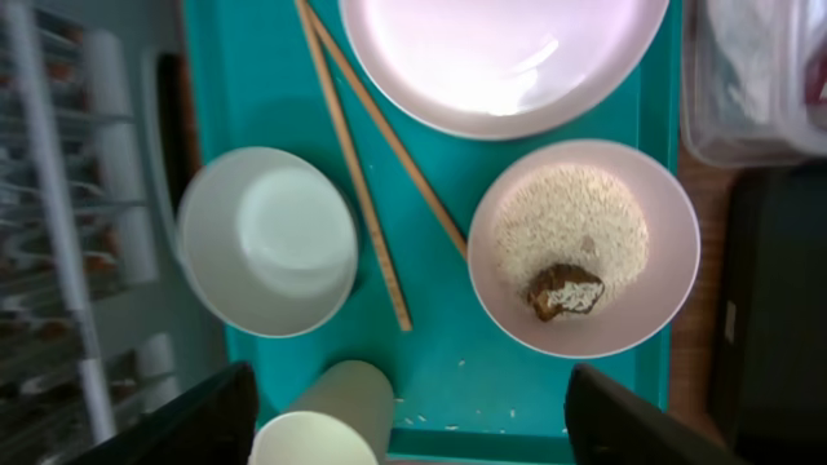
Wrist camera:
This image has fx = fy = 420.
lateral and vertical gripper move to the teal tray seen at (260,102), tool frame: 107 mm to the left / 31 mm up
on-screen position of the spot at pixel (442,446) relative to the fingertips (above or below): below
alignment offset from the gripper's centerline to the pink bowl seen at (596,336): 109 mm to the right / 88 mm down
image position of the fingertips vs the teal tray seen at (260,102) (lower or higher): lower
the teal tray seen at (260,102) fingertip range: 257 mm
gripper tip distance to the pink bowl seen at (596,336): 189 mm
